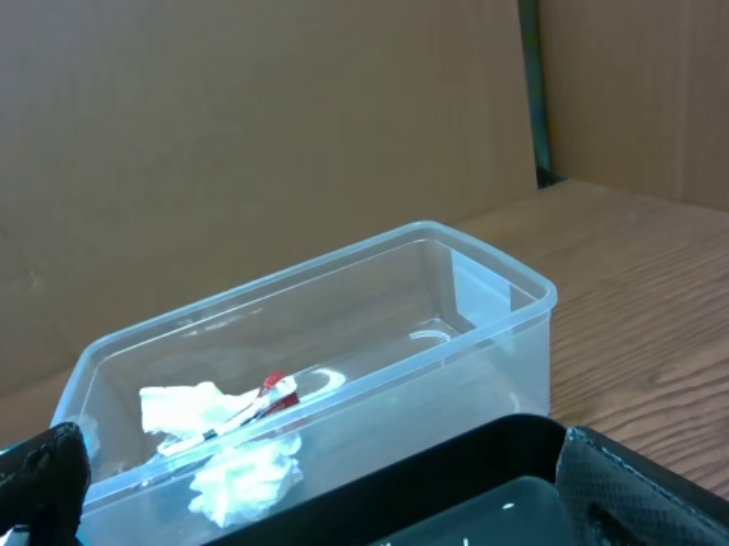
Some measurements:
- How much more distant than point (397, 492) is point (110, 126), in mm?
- Approx. 230 mm
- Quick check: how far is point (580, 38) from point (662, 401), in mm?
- Approx. 466 mm
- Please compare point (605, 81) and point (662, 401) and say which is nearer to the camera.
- Point (662, 401)
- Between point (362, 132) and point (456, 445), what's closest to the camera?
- Point (456, 445)
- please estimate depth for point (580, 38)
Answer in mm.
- Approx. 615 mm
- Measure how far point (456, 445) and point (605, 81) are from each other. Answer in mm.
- Approx. 520 mm
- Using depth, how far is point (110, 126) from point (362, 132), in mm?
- Approx. 291 mm
